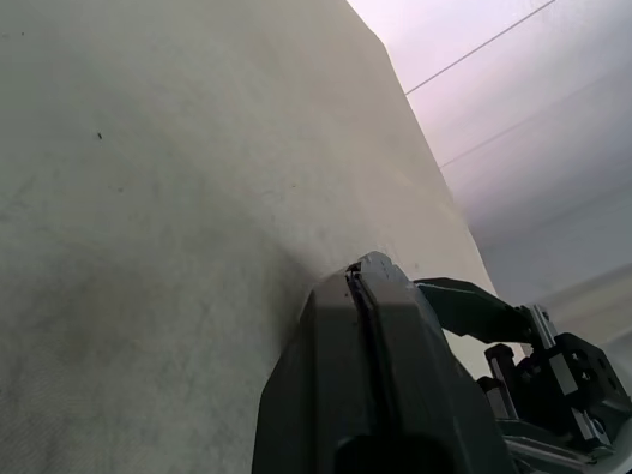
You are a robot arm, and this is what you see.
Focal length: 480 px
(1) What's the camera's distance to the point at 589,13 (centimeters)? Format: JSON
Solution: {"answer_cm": 88.5}
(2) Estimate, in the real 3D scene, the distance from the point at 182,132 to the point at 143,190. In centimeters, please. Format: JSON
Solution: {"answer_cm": 4.9}
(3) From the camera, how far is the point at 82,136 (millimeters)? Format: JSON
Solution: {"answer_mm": 157}
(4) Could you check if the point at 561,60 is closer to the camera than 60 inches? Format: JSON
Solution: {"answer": true}
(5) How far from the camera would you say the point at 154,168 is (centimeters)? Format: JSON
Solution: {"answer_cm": 17.9}
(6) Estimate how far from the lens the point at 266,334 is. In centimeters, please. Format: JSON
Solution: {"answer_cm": 18.9}
